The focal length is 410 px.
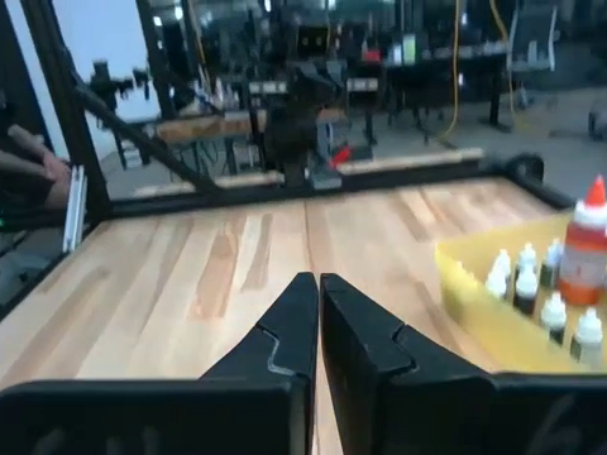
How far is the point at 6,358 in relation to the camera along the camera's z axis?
0.407 m

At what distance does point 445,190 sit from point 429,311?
0.355 metres

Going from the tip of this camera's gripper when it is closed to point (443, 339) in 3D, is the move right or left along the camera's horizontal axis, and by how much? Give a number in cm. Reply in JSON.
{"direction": "right", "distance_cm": 12.1}

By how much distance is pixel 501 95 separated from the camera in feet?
14.744

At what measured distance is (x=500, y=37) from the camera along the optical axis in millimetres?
4301

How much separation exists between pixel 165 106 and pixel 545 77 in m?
4.270

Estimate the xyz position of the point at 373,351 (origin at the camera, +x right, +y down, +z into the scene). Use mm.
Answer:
(12, 21, 69)

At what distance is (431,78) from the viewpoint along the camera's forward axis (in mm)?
4405

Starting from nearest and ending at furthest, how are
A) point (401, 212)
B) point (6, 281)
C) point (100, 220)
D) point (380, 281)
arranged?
1. point (380, 281)
2. point (401, 212)
3. point (100, 220)
4. point (6, 281)

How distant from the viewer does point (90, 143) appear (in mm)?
689

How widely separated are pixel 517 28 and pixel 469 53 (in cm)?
50.8

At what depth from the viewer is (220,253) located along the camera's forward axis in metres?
0.583

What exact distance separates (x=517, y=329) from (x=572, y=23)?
17.089 feet

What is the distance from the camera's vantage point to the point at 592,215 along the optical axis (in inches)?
14.49

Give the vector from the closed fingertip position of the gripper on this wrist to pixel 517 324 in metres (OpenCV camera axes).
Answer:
(0.148, 0.051, 0.191)

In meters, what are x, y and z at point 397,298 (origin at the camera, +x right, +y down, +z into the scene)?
(0.099, 0.076, 0.444)

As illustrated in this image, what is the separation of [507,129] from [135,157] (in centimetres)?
395.8

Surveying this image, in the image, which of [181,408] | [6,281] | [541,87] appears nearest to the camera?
[181,408]

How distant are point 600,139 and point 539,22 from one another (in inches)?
54.45

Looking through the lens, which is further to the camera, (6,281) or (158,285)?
(6,281)

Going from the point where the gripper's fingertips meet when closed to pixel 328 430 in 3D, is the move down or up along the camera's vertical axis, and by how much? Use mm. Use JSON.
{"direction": "down", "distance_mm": 130}

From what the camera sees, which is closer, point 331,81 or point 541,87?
point 331,81

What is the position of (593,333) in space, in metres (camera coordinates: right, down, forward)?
(0.218, 0.079, 0.318)

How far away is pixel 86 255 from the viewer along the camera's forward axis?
619 millimetres

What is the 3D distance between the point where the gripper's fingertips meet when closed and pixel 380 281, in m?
0.380

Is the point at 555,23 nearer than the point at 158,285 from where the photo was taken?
No

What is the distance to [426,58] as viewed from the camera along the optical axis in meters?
4.313
